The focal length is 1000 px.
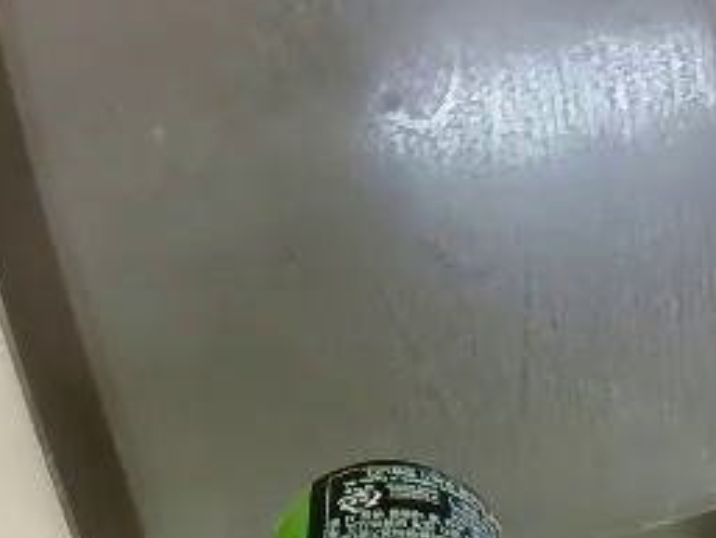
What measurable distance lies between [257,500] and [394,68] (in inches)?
6.46

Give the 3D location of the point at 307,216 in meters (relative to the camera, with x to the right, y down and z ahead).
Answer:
(-0.017, -0.019, 0.346)

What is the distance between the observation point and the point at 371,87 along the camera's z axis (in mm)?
339

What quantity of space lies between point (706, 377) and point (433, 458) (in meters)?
0.107

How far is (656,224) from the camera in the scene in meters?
0.348

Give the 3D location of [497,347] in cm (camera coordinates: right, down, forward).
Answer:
(5.0, 2.7, 35.5)

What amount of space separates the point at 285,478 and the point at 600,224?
5.77 inches

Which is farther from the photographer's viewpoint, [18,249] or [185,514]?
[185,514]

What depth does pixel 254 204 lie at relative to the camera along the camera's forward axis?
0.345 meters

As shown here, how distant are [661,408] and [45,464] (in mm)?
226

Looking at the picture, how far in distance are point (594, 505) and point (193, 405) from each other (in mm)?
156

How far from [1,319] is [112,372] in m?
0.049

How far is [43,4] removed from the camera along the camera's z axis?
332 millimetres

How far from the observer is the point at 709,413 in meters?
0.361

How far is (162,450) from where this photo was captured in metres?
0.361

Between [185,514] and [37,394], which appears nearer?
[37,394]

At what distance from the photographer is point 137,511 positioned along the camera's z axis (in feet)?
1.197

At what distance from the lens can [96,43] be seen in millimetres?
335

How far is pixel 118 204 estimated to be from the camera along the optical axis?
0.345 m

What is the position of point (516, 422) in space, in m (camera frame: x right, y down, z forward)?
(0.058, 0.055, 0.360)
